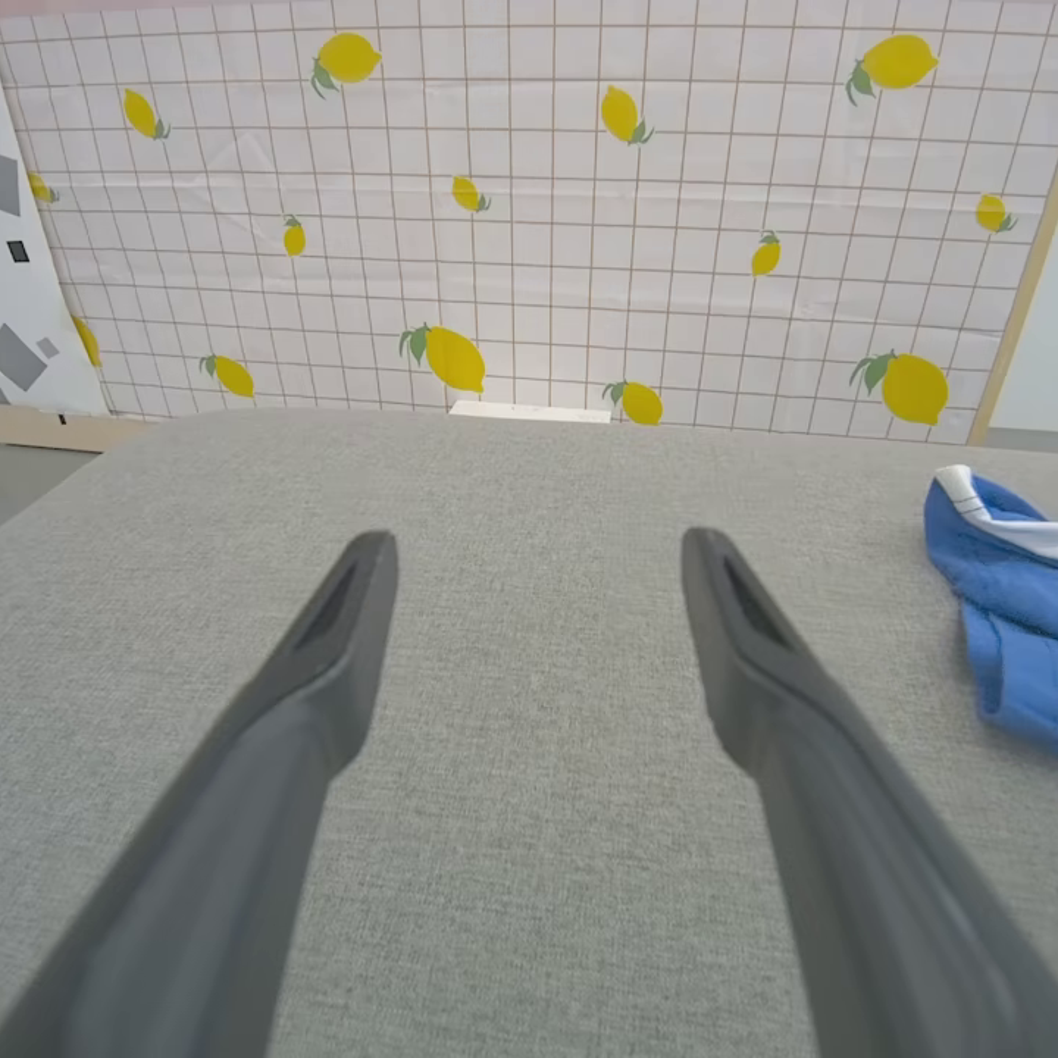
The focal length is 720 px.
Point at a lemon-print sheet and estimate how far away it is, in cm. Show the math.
Position in the image: (664, 210)
Opposite edges: (41, 204), (1040, 223)
Span in the image = sqrt((1040 - 41)^2 + (223 - 204)^2) = 999 px
Physical span ≈ 123.4 cm
Depth = focal length * physical span / span in the image = 720 * 123.4 / 999 = 88.9 cm
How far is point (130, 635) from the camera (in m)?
0.301
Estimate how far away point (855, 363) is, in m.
0.885
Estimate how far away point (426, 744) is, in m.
0.244
